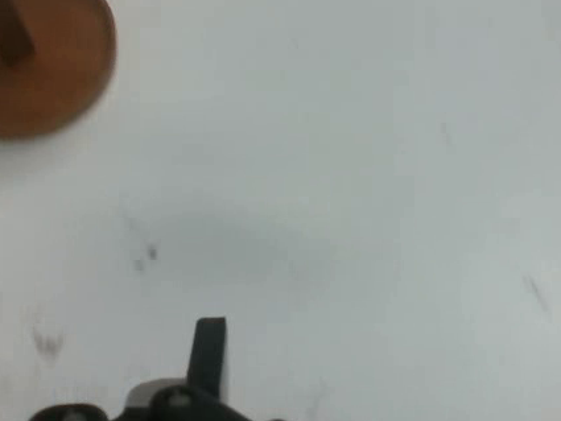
Prompt: Compare the depth of the spot at <433, 397> and the spot at <24, 170>. Which is farther?
(A) the spot at <433, 397>
(B) the spot at <24, 170>
Response: B

Prompt: Looking at this photo, what's the depth of the spot at <189, 4>?
(A) 61.3 cm
(B) 134.2 cm
(C) 293.7 cm
Response: A

Prompt: Say the depth of the spot at <555, 301>.
(A) 25.6 cm
(B) 97.8 cm
(C) 50.1 cm
(D) 191.0 cm
Response: C

Prompt: Check: the spot at <454, 133> nearer than 31 cm to camera?
(A) No
(B) Yes
Response: A

Prompt: How far is the spot at <19, 25> from the spot at <427, 119>?
(A) 29.3 cm
(B) 53.0 cm
(C) 96.0 cm
Response: A

